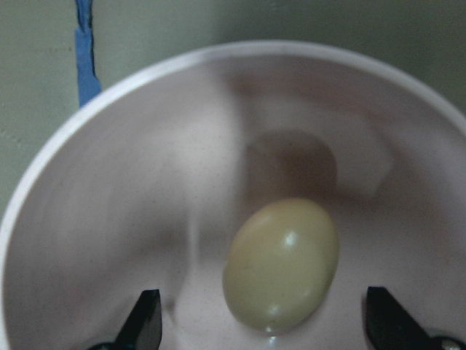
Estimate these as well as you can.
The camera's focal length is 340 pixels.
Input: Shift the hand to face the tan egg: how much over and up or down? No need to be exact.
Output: Correction is 1 cm to the right and 3 cm up.
